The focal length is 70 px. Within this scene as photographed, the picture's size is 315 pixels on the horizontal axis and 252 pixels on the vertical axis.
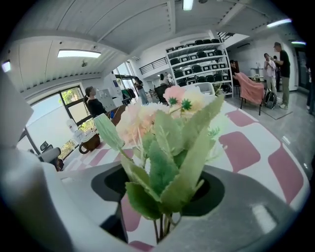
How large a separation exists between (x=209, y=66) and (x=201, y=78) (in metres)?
0.469

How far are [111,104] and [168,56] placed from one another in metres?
2.935

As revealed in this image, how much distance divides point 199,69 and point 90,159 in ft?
9.716

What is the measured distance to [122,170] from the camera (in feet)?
0.228

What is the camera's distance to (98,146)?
311mm

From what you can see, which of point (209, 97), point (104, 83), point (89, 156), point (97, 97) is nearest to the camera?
point (209, 97)

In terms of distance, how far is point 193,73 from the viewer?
6.355 feet

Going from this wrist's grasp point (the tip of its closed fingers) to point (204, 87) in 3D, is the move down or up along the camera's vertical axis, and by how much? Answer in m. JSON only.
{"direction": "up", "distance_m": 0.220}

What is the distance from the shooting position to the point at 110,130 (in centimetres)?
20.1

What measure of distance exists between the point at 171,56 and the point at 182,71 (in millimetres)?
644

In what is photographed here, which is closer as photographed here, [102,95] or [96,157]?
[96,157]

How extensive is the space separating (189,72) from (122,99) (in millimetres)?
3897

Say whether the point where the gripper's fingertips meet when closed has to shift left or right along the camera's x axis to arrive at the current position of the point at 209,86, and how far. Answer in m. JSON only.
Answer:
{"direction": "right", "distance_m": 0.236}

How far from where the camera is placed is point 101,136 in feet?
0.647

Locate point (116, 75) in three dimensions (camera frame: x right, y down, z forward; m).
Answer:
(-2.699, -3.352, 4.220)

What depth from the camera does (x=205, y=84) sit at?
0.273 m

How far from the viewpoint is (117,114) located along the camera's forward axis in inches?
16.01

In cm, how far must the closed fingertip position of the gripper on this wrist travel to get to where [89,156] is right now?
32.7

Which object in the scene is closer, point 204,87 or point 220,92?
point 204,87

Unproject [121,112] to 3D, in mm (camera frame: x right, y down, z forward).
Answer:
(-216, -77, 439)

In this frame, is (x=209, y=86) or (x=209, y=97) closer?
(x=209, y=97)

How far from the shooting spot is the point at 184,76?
2.028 metres

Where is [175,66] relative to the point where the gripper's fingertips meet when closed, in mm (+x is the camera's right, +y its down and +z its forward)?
(646, -1875, 1856)

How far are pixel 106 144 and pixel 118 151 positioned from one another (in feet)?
0.391

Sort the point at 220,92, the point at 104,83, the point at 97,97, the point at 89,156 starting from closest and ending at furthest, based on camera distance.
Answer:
the point at 89,156 < the point at 220,92 < the point at 97,97 < the point at 104,83

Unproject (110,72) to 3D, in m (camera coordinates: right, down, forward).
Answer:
(-2.206, -2.522, 2.815)

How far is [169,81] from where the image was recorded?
3.212 metres
